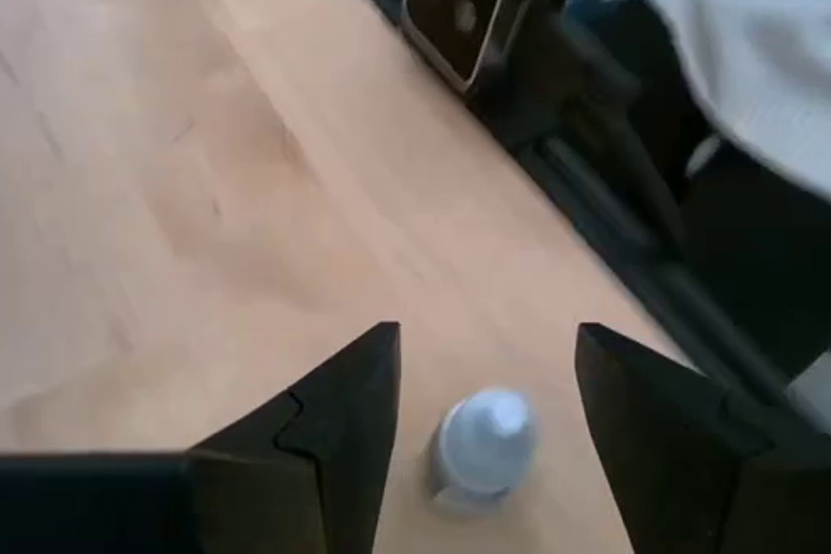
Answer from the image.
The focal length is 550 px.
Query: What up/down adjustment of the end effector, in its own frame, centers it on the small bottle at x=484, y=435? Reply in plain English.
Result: Shift 0.5 cm down to line up.
